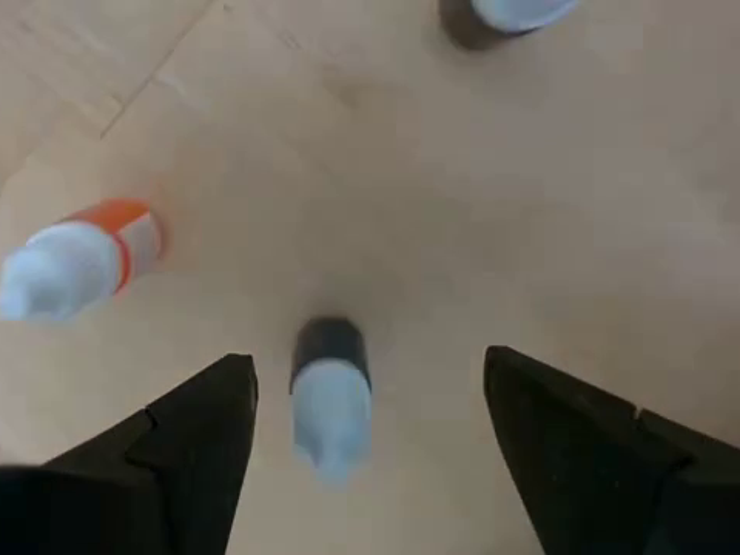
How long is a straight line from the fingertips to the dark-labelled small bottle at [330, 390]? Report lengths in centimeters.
1.3
